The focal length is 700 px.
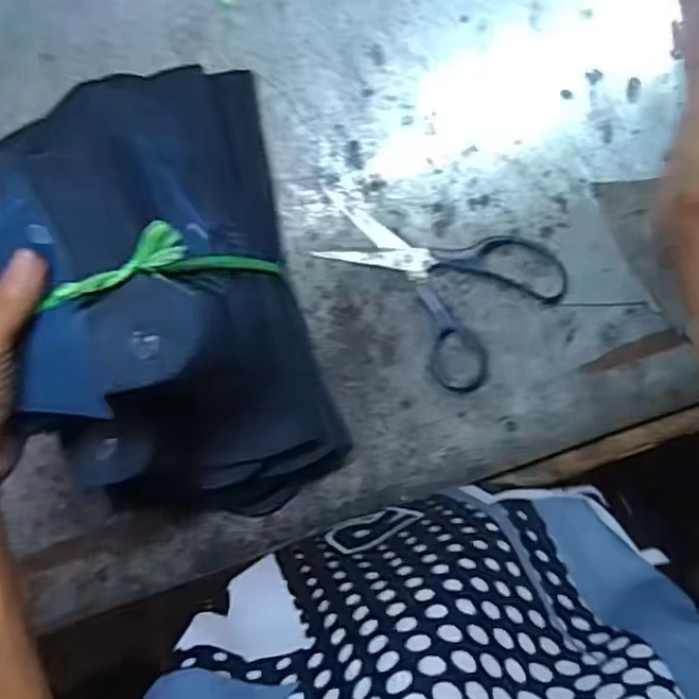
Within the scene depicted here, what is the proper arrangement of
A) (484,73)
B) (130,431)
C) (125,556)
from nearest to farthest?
(130,431) < (484,73) < (125,556)

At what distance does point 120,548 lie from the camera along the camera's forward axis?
55.3 centimetres

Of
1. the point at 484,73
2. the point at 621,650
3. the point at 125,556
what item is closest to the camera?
the point at 621,650

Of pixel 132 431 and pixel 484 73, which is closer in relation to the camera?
pixel 132 431

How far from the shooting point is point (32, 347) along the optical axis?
0.39m

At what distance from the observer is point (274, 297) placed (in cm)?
47.5

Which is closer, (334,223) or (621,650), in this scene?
(621,650)

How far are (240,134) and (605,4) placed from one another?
0.26 m

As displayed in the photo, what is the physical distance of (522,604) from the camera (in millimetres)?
327

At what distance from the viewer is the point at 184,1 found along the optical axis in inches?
20.17

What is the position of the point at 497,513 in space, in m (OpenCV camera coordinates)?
(0.088, 0.096, 0.391)

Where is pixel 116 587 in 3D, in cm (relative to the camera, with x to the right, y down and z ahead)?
(-17.4, 18.4, 55.1)

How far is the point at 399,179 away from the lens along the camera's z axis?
494 mm

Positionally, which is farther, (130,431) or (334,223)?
(334,223)

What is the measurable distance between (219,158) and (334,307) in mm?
125

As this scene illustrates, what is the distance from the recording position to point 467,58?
0.48 metres

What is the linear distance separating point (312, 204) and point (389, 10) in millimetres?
143

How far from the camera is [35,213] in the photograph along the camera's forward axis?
0.39 m

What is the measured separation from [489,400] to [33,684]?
0.32m

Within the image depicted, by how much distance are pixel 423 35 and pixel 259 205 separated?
0.16m

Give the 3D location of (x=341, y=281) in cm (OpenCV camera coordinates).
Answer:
(-0.2, -4.7, 50.7)

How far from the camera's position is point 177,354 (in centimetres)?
36.4

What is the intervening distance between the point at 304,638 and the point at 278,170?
0.32 m
